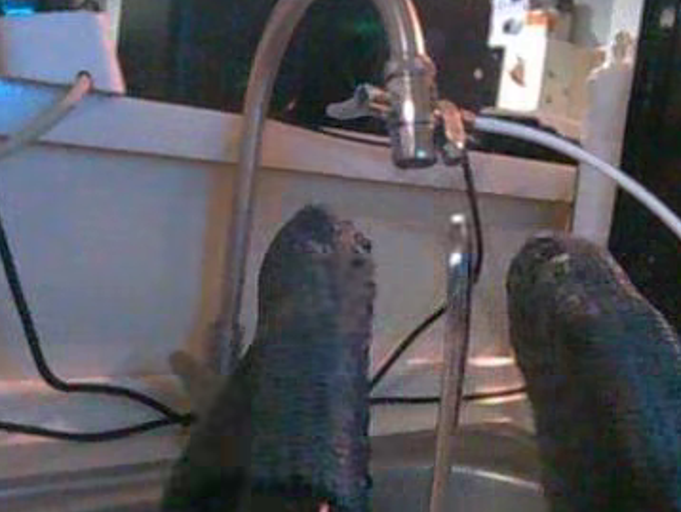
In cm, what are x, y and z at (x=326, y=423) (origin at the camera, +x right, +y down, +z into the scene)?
(-0.1, 1.4, 6.6)

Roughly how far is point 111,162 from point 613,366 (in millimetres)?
485

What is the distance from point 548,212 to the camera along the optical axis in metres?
0.741

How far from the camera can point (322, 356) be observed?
0.073m

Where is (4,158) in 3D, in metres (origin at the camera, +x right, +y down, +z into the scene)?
(-0.206, -0.060, 0.480)

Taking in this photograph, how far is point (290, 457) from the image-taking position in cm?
6.2

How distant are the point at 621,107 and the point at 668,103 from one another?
5.9 centimetres

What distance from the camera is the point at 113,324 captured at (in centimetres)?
54.1

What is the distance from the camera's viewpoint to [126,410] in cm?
54.2

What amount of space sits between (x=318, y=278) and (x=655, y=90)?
58.3 cm

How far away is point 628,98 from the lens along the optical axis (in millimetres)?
619

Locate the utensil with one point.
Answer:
(446,413)

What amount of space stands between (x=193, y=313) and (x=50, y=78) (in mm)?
195

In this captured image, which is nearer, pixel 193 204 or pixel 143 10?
pixel 193 204

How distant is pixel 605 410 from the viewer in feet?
0.225

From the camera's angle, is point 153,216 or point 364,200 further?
point 364,200

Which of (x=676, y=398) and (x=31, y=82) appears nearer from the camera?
(x=676, y=398)

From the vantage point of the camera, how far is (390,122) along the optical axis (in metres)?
0.371
